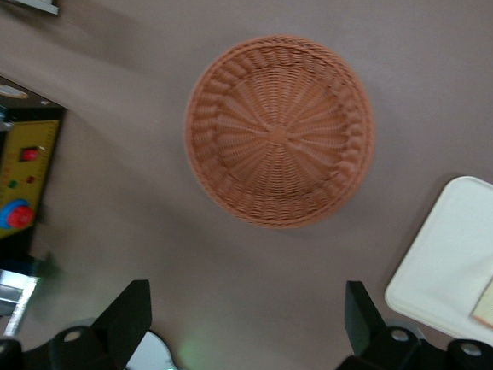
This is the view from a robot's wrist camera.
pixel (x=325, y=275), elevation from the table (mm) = 0
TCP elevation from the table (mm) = 411
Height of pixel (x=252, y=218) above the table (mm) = 48
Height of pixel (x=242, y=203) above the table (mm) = 35
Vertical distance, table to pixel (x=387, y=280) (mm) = 0
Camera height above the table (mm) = 556
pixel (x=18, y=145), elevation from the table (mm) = 93
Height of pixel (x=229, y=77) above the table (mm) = 28
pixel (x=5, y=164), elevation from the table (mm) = 109
